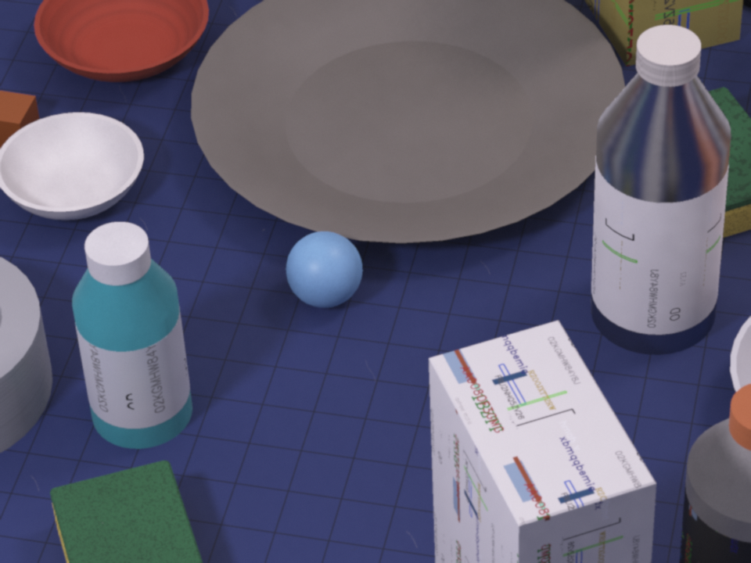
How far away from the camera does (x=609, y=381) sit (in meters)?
1.239

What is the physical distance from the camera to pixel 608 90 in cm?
137.0

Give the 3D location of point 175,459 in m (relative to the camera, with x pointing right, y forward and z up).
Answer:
(-0.099, 1.212, -0.088)

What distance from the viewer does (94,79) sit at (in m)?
1.406

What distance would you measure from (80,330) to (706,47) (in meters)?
0.447

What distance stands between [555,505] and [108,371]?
291 mm

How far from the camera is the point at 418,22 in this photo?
1440 millimetres

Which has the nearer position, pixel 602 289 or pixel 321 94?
pixel 602 289

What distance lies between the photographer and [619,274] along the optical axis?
1221mm

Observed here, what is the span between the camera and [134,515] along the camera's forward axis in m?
1.152

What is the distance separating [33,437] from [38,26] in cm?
30.0

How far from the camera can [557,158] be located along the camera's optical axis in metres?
1.343

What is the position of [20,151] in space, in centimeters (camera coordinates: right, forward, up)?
(-19.7, 135.8, 7.2)

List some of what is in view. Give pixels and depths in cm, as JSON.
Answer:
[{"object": "bottle", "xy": [659, 201], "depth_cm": 117.7}, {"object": "ball", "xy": [324, 269], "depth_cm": 125.6}]

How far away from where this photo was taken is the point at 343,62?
1.422 metres

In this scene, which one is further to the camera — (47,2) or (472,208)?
(47,2)

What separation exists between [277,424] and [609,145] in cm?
21.8
